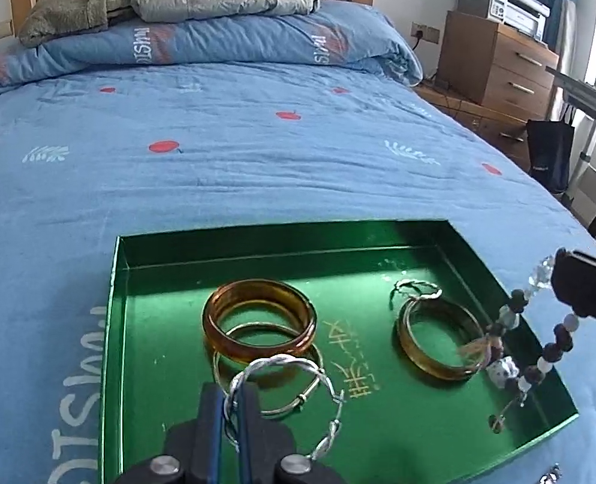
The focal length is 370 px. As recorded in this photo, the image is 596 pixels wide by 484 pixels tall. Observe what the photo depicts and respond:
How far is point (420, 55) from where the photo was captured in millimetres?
1676

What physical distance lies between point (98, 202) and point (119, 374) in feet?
0.720

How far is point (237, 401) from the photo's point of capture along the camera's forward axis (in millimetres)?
107

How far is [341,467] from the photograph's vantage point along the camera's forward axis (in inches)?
6.85

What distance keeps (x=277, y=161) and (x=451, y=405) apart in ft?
1.145

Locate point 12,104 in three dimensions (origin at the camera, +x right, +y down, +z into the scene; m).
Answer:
(-0.693, -0.391, 0.685)

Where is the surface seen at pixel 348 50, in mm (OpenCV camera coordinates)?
(190, -635, 1096)

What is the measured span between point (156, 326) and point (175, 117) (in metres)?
0.447

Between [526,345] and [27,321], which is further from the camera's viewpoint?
[526,345]

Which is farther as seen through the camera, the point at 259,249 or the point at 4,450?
the point at 259,249

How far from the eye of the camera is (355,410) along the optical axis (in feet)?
0.671

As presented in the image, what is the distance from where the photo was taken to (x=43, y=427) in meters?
0.155

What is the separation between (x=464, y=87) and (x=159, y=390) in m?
1.849

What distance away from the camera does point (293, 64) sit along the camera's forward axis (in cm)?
108.9

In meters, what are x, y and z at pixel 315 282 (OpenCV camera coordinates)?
(0.014, 0.031, 0.289)

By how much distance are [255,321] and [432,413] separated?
5.34 inches

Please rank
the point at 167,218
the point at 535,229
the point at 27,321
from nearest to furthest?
the point at 27,321, the point at 167,218, the point at 535,229

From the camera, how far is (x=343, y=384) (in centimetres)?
21.9

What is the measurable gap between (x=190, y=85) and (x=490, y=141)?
1.446m

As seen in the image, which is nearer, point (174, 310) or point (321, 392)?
point (321, 392)

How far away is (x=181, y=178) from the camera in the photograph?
15.68 inches

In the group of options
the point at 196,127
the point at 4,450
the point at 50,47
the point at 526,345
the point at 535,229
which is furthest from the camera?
the point at 50,47

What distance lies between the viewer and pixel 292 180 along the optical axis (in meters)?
0.425
